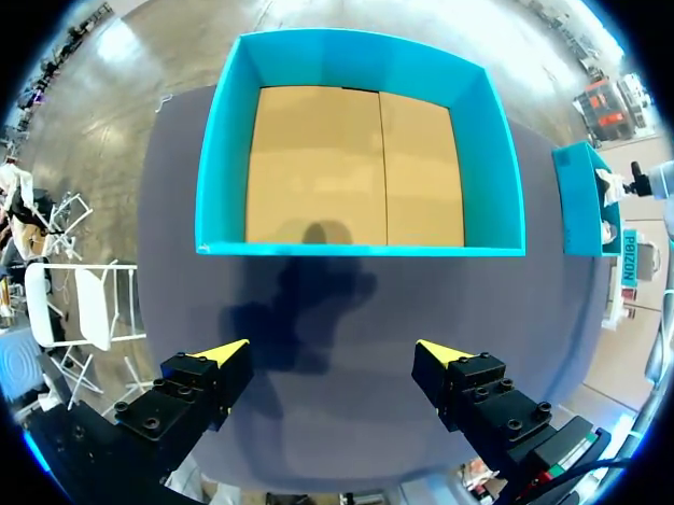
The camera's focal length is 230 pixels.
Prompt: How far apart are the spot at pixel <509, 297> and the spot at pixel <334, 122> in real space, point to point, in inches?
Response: 18.8

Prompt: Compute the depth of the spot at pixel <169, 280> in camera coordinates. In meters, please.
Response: 0.310

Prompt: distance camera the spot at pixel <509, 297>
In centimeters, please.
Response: 37.0

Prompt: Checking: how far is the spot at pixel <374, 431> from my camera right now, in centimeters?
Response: 34.8

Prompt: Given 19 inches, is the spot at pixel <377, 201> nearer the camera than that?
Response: Yes

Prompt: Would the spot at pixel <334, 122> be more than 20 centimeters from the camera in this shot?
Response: Yes

